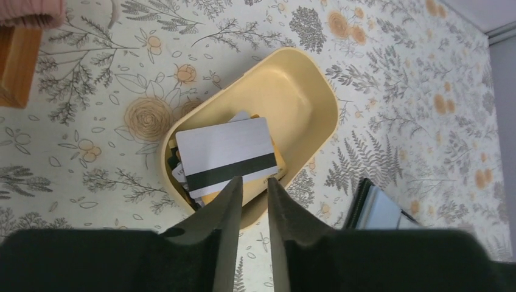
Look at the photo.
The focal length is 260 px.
How far ahead along the tool axis is the beige dish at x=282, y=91 from the TCP, in m? A rough figure will do. Just the number.
=> 0.15
what's the side-to-side gap from the fingers to the beige dish
[m] A rough figure will do. Just the number. Positive means right.
=> +0.03
